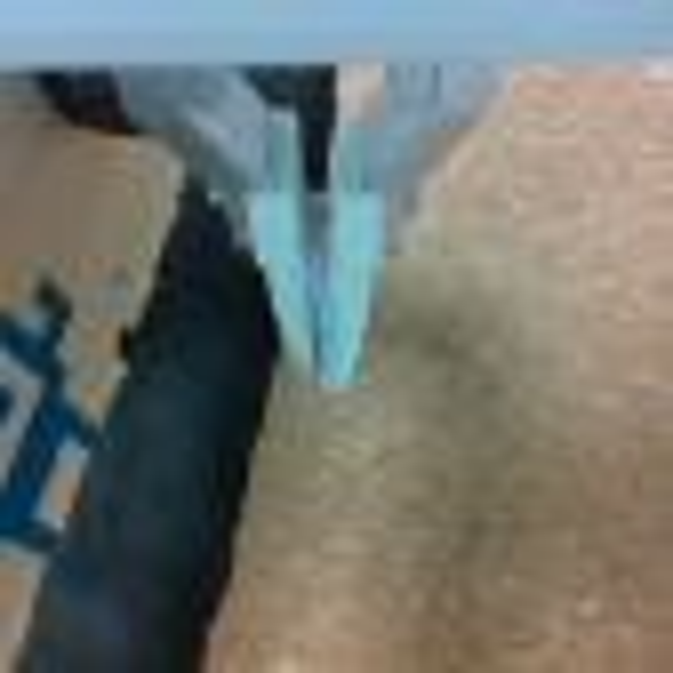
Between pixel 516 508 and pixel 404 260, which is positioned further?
pixel 404 260

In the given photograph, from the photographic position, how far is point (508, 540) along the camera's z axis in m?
0.292

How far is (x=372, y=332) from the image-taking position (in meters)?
0.344

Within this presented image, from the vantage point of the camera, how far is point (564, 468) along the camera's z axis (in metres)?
0.300

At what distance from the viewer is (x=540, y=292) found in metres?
0.336

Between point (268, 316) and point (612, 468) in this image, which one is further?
point (268, 316)

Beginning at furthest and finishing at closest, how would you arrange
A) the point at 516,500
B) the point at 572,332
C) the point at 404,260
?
1. the point at 404,260
2. the point at 572,332
3. the point at 516,500

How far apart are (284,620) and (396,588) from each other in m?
0.041

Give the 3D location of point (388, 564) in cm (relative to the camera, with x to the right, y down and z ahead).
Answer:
(1.5, 8.0, 29.6)

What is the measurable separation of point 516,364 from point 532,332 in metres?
0.015

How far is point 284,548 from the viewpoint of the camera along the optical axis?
307 mm

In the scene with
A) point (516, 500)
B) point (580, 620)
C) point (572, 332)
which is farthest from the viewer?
point (572, 332)

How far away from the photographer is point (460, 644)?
0.279m

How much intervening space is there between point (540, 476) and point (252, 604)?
0.112 meters

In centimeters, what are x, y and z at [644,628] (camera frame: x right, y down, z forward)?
(9.5, 9.2, 27.0)

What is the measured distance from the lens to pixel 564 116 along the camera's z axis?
0.376 metres

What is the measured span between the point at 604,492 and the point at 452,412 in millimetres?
61

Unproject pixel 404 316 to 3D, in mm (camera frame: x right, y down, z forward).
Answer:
(25, -9, 345)

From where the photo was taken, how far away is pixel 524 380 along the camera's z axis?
1.048ft

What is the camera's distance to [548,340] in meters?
0.325

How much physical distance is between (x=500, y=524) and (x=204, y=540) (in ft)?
0.336

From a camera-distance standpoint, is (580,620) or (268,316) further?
(268,316)

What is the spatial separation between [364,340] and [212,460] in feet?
0.273
